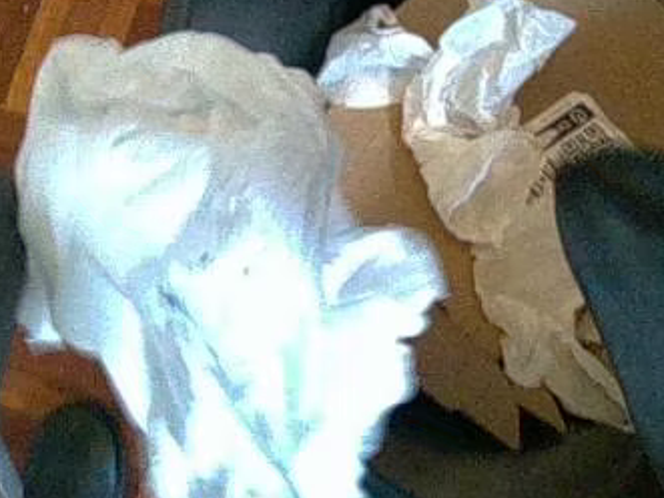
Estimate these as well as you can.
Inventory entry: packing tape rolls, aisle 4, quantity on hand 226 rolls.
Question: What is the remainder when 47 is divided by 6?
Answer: The remainder is 5.

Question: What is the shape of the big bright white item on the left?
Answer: It has an irregular, crumpled shape with many folds.

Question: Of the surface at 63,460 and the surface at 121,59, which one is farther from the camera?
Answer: surface at 63,460

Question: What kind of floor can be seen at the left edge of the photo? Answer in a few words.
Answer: Reddish-brown wooden floor

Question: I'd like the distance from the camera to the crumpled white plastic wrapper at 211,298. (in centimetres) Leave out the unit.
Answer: 8.8

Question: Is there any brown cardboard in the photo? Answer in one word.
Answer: Yes

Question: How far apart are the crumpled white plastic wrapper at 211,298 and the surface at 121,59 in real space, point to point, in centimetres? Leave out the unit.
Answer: 3.5

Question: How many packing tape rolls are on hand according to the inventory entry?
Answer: There are 226 rolls of packing tape on hand.

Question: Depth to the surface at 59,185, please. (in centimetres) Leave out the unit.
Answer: 9.0

